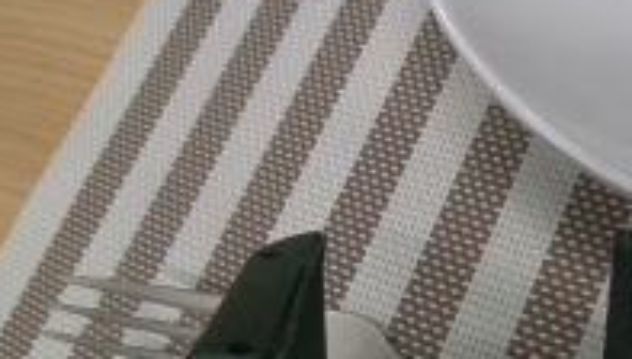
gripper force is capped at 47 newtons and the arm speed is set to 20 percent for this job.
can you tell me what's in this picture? a metal fork and part of a white dish sit on a brown and white striped placemat on a wooden table, with dark gripper fingers at the bottom and right edges.
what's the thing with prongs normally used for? it's used for picking up food and eating it.
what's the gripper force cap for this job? 47 newtons
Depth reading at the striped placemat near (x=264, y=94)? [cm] I'd say 16.8cm.
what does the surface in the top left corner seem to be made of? light wood
